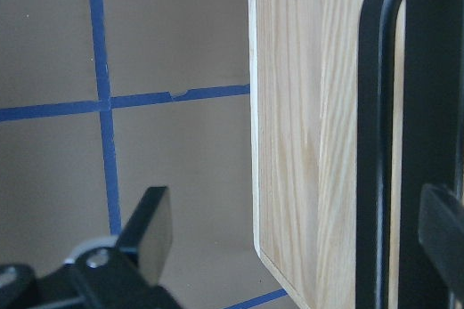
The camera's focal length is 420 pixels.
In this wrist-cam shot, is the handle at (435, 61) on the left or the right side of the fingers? right
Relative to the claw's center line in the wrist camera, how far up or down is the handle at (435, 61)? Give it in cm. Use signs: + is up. 5.0
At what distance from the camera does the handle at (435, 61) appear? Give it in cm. 16.8
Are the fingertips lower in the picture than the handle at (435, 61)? yes
